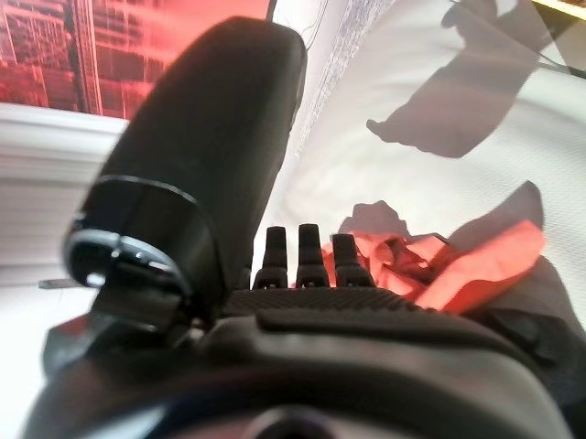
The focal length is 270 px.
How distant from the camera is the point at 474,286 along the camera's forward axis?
8.28 inches

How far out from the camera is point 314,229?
0.147 metres

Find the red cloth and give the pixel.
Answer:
(476, 265)

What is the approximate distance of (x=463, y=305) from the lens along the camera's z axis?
0.694ft

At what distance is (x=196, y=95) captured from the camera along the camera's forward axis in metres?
0.065

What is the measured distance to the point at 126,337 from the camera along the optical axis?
2.14 inches
